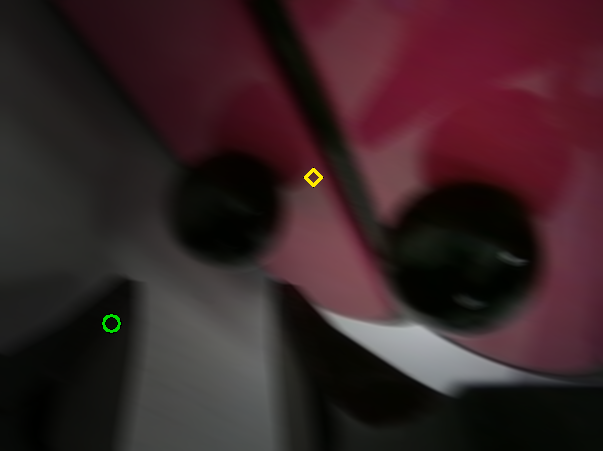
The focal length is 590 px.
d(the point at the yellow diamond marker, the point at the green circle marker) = 6.1 centimetres.
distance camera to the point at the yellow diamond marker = 14.5 centimetres.
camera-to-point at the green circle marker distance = 10.9 centimetres.
